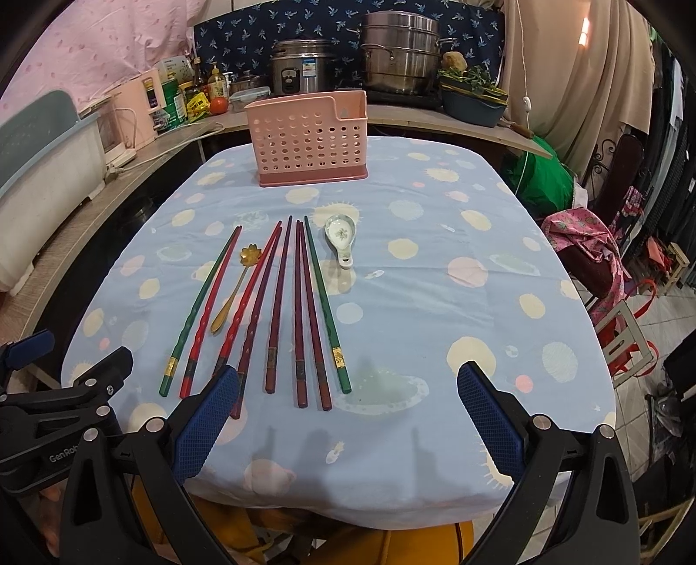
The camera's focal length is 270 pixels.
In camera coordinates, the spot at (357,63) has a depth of 89.9 cm.
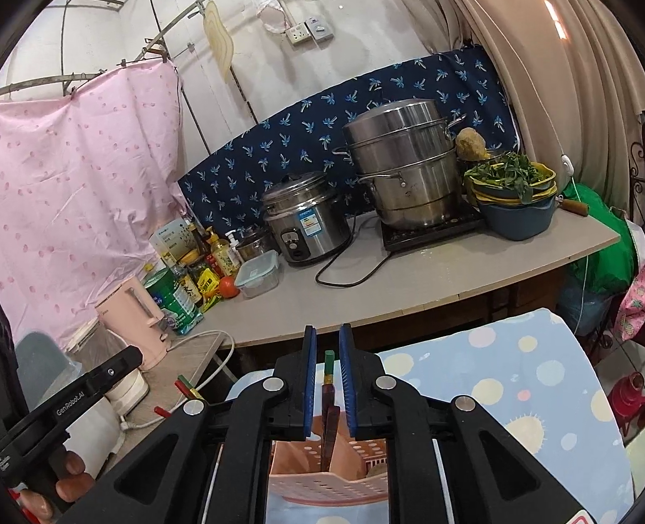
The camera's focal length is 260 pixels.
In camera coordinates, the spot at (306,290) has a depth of 68.9 cm.
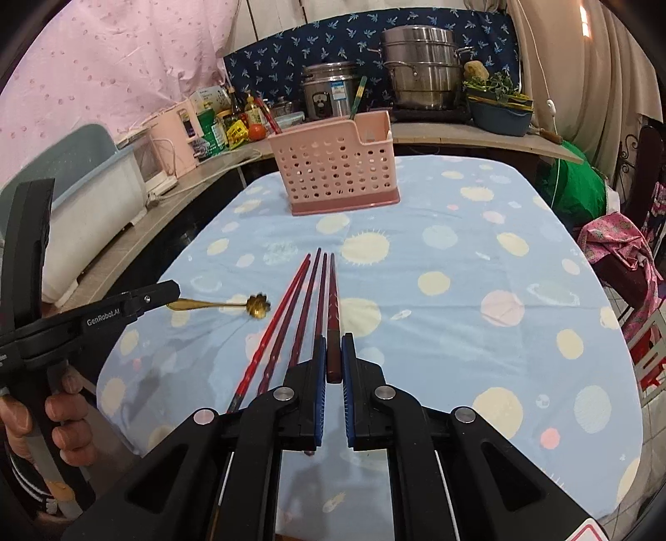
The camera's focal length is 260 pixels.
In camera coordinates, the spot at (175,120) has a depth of 58.8 cm.
